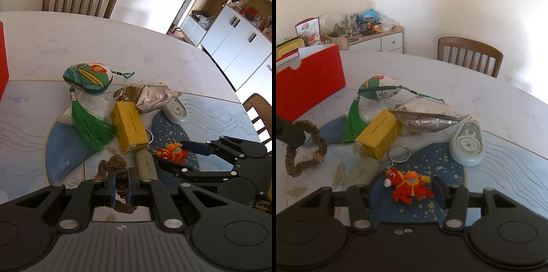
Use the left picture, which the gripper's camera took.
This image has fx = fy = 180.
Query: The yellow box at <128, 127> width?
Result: 0.038 m.
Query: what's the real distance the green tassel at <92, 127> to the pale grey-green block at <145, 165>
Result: 0.088 m.
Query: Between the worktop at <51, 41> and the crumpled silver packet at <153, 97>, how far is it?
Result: 0.258 m.
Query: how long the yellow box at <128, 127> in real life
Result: 0.075 m.
